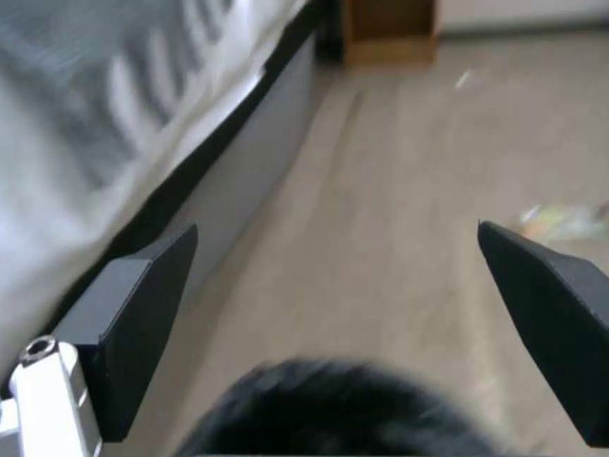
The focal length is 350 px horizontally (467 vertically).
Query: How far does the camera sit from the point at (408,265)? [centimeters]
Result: 72.1 cm.
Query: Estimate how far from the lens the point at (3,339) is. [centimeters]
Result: 28.3 cm.
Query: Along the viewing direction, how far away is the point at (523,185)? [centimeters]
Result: 86.1 cm.
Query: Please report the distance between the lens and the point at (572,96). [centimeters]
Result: 116.0 cm.
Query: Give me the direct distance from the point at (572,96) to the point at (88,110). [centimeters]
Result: 141.8 cm.
